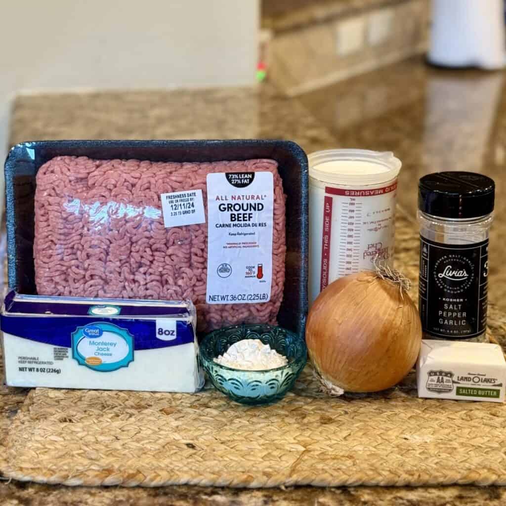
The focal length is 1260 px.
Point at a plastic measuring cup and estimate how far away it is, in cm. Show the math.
Pixel: (350, 213)
Edge pixels: (311, 302), (363, 150)
Size in pixels = sqrt((363 - 311)**2 + (302 - 150)**2) = 161 px
Real size ~ 12.5 cm
Depth = focal length * real size / size in pixels = 1260 * 12.5 / 161 = 97.8 cm
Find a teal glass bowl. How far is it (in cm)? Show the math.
Pixel: (253, 379)
Edge pixels: (202, 362), (305, 363)
Size in pixels = sqrt((305 - 202)**2 + (363 - 362)**2) = 103 px
Real size ~ 7.5 cm
Depth = focal length * real size / size in pixels = 1260 * 7.5 / 103 = 91.7 cm
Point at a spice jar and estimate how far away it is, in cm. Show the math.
Pixel: (454, 253)
Edge pixels: (452, 338), (456, 171)
Size in pixels = sqrt((456 - 452)**2 + (338 - 171)**2) = 167 px
Real size ~ 12.6 cm
Depth = focal length * real size / size in pixels = 1260 * 12.6 / 167 = 95.1 cm
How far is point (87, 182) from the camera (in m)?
0.96
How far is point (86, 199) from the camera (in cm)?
95.6
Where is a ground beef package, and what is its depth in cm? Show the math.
Pixel: (165, 234)
Edge pixels: (35, 218), (284, 249)
Size in pixels = sqrt((284 - 35)**2 + (249 - 218)**2) = 251 px
Real size ~ 19.2 cm
Depth = focal length * real size / size in pixels = 1260 * 19.2 / 251 = 96.4 cm
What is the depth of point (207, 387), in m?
0.95
